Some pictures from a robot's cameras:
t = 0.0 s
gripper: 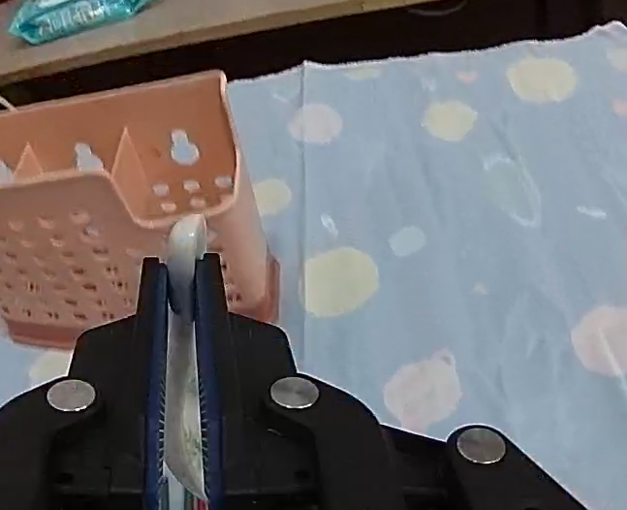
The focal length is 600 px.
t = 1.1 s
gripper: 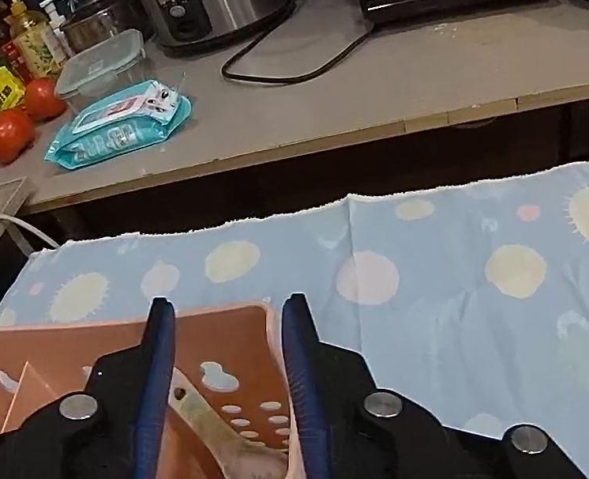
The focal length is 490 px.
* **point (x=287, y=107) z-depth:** 52.1 cm
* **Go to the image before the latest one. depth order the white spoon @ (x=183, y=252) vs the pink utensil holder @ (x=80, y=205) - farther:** the pink utensil holder
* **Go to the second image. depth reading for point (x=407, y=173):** 52.1 cm
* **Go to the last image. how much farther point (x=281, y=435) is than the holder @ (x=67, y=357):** 3.8 cm
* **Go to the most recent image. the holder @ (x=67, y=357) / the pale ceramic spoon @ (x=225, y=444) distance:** 8.7 cm
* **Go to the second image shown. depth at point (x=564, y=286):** 29.6 cm
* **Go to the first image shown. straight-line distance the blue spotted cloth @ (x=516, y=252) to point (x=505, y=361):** 7.6 cm
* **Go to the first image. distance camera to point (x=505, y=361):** 31.6 cm
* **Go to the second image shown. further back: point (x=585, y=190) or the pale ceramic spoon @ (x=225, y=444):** point (x=585, y=190)
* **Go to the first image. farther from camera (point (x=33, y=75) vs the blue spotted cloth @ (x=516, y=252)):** point (x=33, y=75)
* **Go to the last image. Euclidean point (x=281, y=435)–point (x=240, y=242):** 20.6 cm
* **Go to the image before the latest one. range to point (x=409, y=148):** 43.7 cm
